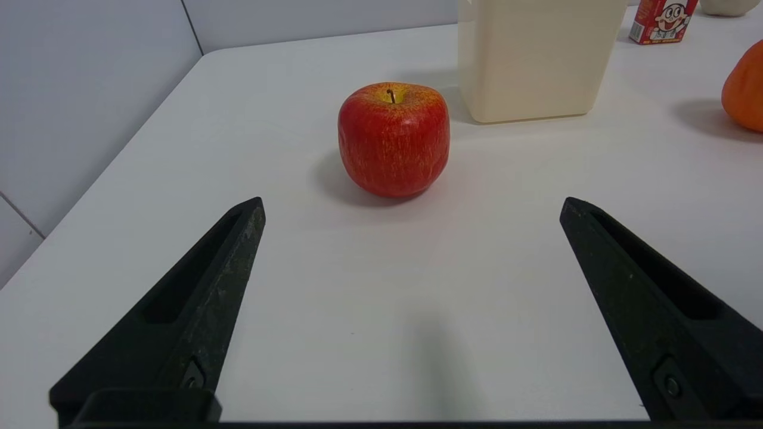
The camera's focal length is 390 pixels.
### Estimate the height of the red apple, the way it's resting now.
About 6.9 cm.

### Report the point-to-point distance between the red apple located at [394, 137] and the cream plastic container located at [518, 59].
About 14.6 cm.

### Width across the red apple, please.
About 7.1 cm.

